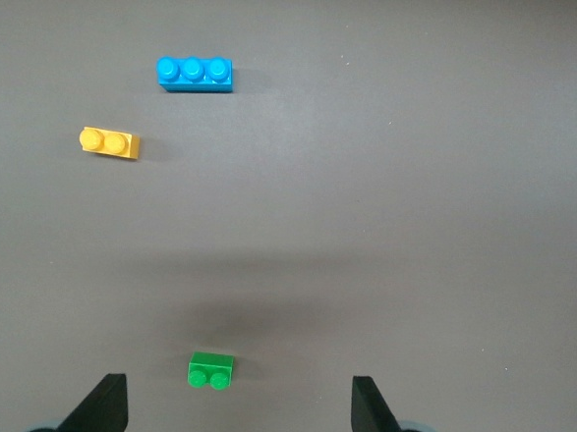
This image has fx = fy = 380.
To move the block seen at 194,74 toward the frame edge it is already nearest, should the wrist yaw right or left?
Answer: right
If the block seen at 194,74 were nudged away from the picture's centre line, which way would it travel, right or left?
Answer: left
